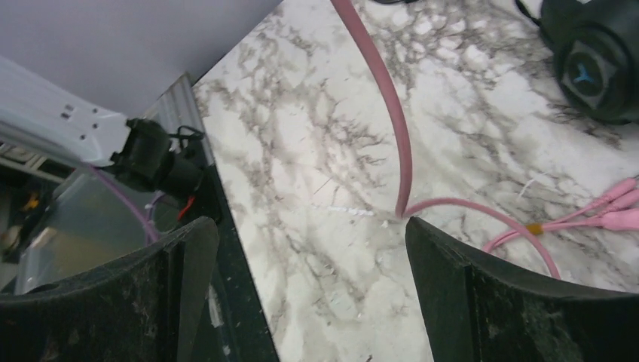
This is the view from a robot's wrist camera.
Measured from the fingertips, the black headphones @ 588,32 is 25.1 centimeters away.
